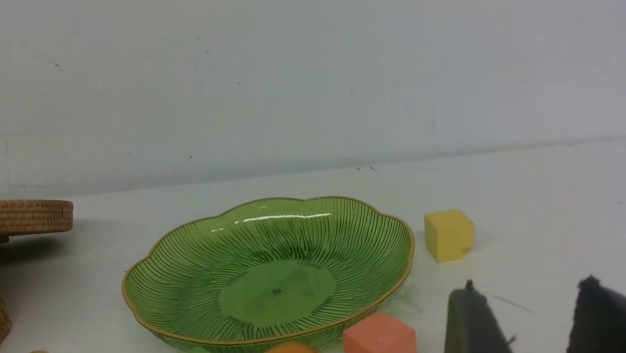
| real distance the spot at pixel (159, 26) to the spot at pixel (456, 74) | 15 inches |
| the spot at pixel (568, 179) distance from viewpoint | 26 inches |
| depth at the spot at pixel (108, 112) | 31 inches |
